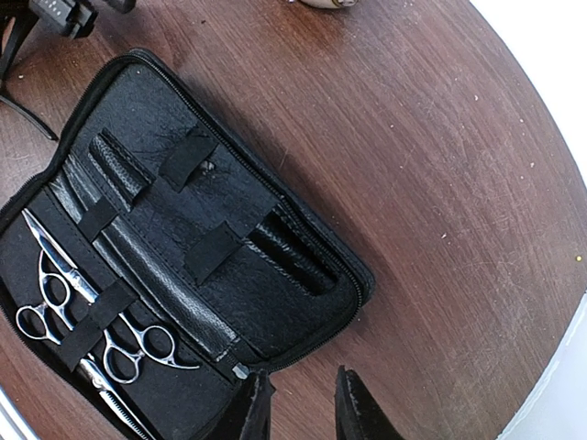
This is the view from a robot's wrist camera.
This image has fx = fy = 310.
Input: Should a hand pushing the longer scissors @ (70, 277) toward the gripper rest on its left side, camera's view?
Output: yes
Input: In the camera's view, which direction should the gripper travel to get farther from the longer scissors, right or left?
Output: right
